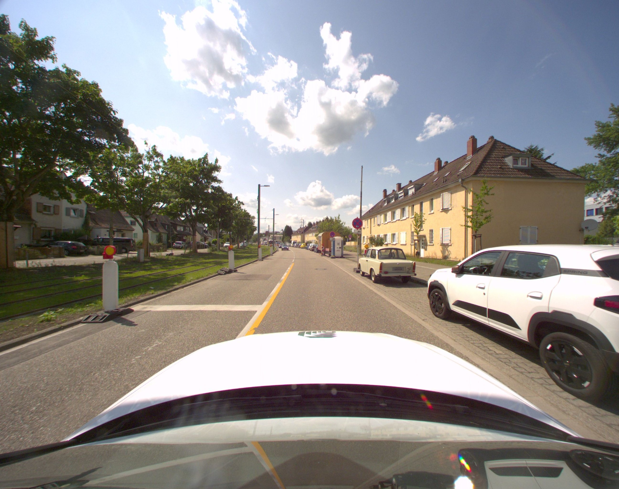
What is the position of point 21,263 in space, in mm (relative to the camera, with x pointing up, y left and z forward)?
(-1136, 16207, 12832)

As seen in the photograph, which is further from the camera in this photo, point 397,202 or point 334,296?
point 397,202

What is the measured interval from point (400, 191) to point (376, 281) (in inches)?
946

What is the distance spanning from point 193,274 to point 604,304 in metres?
13.1

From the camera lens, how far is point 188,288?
828 cm

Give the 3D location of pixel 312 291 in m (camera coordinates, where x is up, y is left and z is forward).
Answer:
(-1.53, 0.05, 7.43)

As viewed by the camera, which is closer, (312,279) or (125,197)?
(312,279)

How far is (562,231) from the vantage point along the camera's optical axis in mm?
17182

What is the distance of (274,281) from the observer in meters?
9.77

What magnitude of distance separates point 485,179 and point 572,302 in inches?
710

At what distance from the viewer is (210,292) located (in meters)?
7.53

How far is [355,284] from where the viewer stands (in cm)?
872

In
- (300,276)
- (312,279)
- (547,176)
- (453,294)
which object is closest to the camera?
(453,294)

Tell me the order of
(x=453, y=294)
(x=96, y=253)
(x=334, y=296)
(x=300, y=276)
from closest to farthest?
(x=453, y=294) < (x=334, y=296) < (x=300, y=276) < (x=96, y=253)

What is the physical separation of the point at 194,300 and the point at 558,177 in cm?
2423

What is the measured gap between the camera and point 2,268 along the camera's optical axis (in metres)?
13.9

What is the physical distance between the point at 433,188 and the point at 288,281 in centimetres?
1876

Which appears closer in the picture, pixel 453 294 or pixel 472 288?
pixel 472 288

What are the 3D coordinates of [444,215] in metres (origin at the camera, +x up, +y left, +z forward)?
(2.38, -11.20, 19.87)

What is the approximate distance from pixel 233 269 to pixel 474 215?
1454cm

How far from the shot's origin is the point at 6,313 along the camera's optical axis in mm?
5420

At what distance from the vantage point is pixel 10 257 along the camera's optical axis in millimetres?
17813

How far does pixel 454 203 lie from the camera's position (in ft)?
60.9
